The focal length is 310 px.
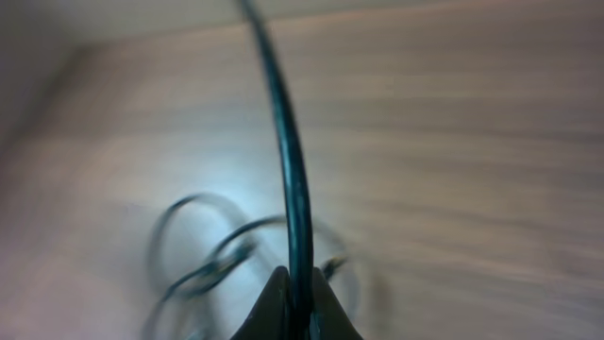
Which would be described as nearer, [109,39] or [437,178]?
[437,178]

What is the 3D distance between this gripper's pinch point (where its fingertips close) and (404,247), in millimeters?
257

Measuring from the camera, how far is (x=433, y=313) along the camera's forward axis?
28.8cm

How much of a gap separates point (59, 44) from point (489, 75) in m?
0.923

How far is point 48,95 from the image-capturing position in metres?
0.736

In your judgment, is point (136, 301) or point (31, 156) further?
point (31, 156)

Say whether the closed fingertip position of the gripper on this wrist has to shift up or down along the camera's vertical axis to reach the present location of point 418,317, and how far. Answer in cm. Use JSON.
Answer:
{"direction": "down", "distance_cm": 10.7}

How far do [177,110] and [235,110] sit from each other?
0.408 feet

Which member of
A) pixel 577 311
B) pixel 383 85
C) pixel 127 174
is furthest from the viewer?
pixel 127 174

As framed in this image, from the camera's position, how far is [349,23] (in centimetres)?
49.3

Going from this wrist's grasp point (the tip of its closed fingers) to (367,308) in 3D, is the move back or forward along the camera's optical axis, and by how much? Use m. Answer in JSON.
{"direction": "forward", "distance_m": 0.214}

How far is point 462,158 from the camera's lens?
0.341 metres

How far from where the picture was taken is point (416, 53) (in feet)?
1.386

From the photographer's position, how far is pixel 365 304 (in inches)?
12.24

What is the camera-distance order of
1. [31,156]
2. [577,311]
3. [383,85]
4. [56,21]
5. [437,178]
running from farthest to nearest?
[56,21] > [31,156] > [383,85] > [437,178] > [577,311]

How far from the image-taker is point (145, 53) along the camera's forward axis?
0.668 metres

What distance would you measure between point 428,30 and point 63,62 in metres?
0.842

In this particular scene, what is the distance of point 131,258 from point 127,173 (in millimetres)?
155

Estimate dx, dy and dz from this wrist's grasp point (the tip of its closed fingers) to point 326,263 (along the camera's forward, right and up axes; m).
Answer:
(0.247, 0.031, -0.070)

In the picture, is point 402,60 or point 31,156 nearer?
point 402,60

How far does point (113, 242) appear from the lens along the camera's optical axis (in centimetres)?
46.2

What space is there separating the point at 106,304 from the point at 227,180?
0.238m

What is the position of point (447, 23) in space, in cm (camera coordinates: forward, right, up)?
(42.6, 20.9, 20.5)

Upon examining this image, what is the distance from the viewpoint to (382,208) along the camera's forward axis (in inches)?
13.67

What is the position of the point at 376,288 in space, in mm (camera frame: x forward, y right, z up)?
(314, 79, -123)

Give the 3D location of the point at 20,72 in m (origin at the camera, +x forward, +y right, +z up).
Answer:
(0.684, -0.629, 0.219)

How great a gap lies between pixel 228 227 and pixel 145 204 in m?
0.162
